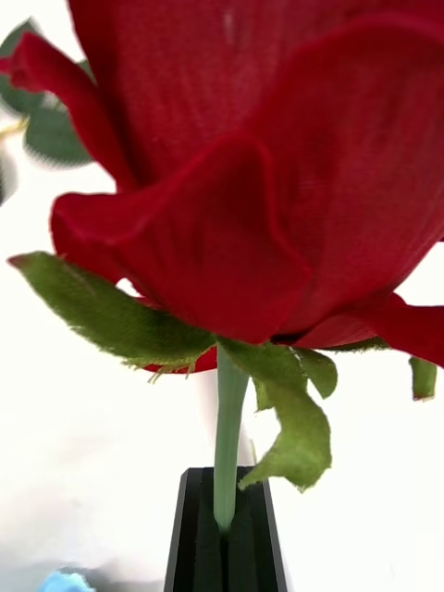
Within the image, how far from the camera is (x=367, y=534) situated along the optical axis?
0.823 ft

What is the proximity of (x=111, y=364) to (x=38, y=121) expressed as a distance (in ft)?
0.543

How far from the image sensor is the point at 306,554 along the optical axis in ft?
0.816

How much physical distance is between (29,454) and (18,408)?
0.109ft

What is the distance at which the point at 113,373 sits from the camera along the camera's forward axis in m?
0.247

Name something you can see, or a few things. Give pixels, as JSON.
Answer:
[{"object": "red flower", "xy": [269, 166]}]

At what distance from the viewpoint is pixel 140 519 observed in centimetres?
25.5

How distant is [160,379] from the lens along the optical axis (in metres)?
0.249

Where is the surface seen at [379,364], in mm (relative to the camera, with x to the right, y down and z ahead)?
(109, 46, 244)

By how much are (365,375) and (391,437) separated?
0.049m

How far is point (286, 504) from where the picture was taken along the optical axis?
243 millimetres

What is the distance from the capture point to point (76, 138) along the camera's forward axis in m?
0.233

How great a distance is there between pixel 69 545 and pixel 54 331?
0.500 ft

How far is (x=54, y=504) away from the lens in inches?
9.89

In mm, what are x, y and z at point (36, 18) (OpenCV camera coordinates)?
(-116, -179, 231)
